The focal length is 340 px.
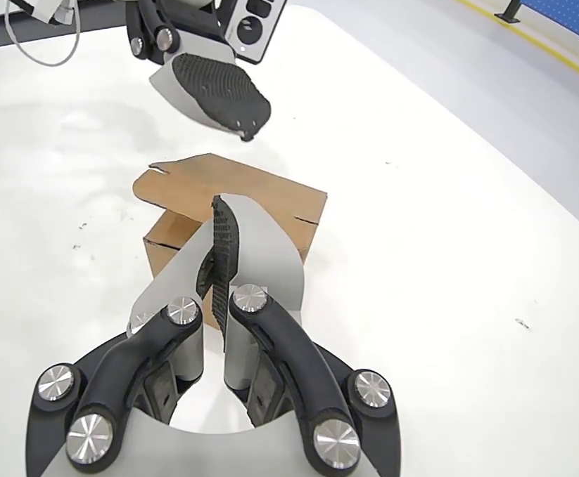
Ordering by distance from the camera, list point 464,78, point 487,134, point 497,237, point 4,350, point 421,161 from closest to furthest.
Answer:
1. point 4,350
2. point 497,237
3. point 421,161
4. point 487,134
5. point 464,78

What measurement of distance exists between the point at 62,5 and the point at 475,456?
0.376 m

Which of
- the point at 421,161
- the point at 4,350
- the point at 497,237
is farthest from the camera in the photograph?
the point at 421,161

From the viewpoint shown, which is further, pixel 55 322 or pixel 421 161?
pixel 421 161

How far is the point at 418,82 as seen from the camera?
171.2 centimetres

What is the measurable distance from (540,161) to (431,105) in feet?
4.616

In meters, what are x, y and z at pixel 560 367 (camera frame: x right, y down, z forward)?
(0.191, 0.092, 0.270)

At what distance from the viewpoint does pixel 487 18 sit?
230.7cm

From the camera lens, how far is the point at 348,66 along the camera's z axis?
1.482 ft

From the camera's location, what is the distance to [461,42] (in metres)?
2.039

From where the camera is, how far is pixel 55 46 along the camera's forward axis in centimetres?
39.4

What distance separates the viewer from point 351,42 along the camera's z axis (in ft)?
1.610

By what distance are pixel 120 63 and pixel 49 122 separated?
132mm

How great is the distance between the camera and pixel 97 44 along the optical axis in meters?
0.409

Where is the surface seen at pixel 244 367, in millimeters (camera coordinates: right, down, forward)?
(-14, 35, 92)

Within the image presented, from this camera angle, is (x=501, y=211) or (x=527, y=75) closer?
(x=501, y=211)

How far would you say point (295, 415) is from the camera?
7.0cm

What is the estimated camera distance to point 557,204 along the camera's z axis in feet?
1.192

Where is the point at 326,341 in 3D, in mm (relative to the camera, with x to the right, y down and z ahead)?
(21, 73, 246)

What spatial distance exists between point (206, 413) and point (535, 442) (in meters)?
0.210

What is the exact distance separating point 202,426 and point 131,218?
16.6cm

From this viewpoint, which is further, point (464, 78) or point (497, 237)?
point (464, 78)

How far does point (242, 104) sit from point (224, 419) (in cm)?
18.1
